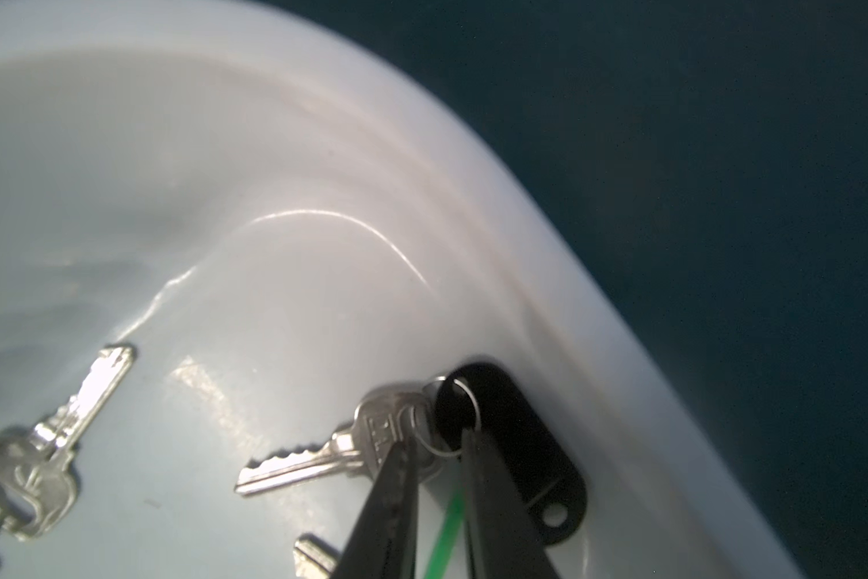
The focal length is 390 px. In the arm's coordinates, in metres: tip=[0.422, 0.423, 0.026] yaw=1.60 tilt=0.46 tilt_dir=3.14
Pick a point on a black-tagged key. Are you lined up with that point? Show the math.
Black-tagged key: at (547, 477)
Spot straight below the gripper: (449, 475)
Error right in the picture ≈ 0.022 m
Error up in the picture ≈ 0.002 m
Picture right, in the arm's axes = (cos(yaw), sin(yaw)) = (cos(1.60), sin(1.60)) = (-0.029, 1.000)
Picture up, in the arm's axes = (-sin(yaw), cos(yaw)) = (-1.000, -0.029)
Move = error right × picture right + error up × picture up = 0.022 × (-0.029, 1.000) + 0.002 × (-1.000, -0.029) = (-0.003, 0.022) m
Goal = tip + move = (0.422, 0.423) + (-0.003, 0.022) = (0.419, 0.445) m
Length of the move = √((-0.003)² + 0.022²) = 0.022 m
Lined up (within 0.02 m)? 0.022 ≥ 0.02, so no
